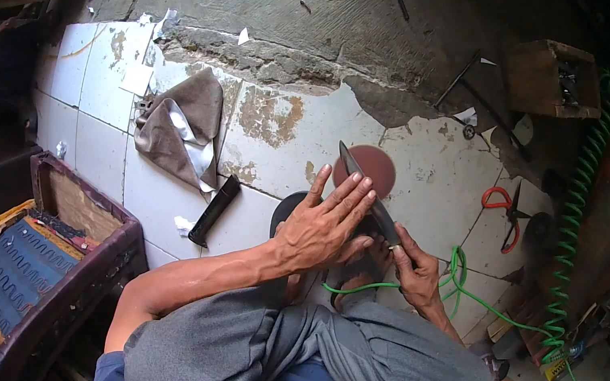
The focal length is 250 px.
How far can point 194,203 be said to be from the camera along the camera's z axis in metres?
0.55

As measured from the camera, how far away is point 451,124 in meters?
0.42

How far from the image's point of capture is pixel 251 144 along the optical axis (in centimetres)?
48.8

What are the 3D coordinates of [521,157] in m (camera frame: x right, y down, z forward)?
(0.512, -0.074, 0.412)

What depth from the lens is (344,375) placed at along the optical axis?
0.29m

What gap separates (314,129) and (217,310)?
0.35 m

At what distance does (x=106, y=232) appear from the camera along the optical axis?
599 millimetres

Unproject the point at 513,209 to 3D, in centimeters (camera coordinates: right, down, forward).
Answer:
(51.0, 5.1, 44.4)

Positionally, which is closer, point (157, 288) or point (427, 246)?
point (157, 288)

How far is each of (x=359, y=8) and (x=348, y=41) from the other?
78mm

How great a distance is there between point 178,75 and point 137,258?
1.707 ft

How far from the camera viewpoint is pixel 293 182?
19.74 inches

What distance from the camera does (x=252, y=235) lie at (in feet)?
1.83

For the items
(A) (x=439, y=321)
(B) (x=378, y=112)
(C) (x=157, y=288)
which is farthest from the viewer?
(B) (x=378, y=112)

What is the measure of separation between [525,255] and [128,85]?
1179 mm

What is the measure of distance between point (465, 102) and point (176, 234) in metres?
0.75

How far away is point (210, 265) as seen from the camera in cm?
30.9

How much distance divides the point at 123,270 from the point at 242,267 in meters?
0.47

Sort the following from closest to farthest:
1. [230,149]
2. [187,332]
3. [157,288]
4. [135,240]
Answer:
1. [187,332]
2. [157,288]
3. [230,149]
4. [135,240]

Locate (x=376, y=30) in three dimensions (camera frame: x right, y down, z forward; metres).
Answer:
(0.137, -0.308, 0.390)

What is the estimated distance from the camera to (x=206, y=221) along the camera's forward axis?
0.54m

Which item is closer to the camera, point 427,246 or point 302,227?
point 302,227
